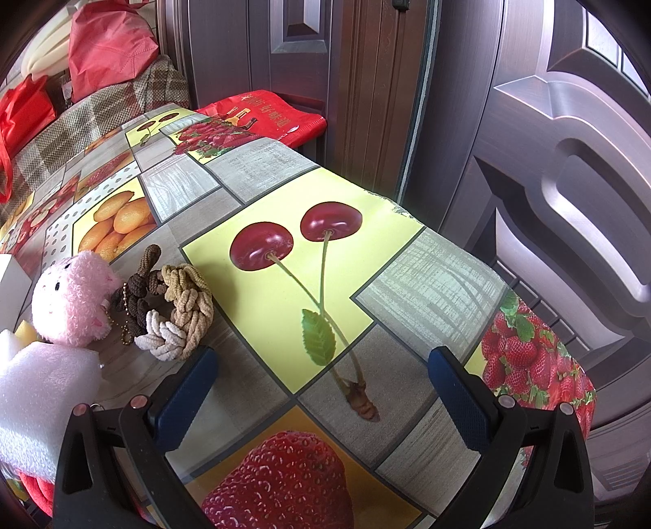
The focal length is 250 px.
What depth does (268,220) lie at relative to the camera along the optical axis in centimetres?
16.1

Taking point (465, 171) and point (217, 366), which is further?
point (465, 171)

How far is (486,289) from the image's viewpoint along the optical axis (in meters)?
0.128

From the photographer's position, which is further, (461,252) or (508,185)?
(508,185)

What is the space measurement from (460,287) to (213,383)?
0.455ft

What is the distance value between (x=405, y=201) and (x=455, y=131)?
0.144 metres

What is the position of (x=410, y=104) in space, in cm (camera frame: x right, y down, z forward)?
(9.7, -19.0, 22.0)

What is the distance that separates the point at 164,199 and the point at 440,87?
15.16 inches

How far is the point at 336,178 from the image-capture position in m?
0.187

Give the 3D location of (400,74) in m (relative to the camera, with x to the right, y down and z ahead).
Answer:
(0.085, -0.221, 0.200)

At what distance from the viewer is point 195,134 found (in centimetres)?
25.5

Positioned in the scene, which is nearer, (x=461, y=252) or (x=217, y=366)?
(x=217, y=366)

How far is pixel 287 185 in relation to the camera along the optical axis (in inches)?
7.15

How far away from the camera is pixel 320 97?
1.480 feet

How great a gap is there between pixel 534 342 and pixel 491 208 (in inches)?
12.21

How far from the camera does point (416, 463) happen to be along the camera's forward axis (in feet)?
0.264

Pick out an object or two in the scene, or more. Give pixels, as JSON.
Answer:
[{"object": "foam sheet", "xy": [44, 399]}, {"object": "pink plush pig", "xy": [70, 299]}]

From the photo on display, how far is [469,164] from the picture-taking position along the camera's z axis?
0.315 m
